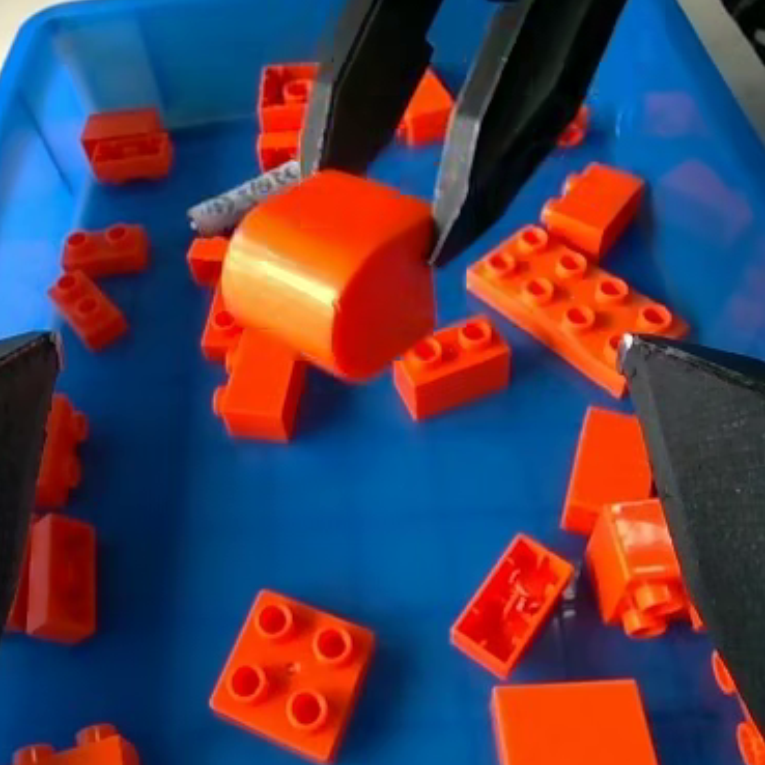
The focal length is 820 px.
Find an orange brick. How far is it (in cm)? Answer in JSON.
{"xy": [293, 676], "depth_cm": 18.7}
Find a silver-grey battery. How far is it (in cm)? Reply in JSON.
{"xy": [214, 216], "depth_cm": 29.0}
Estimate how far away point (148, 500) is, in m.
0.23
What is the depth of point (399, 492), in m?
0.22
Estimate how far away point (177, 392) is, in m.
0.26
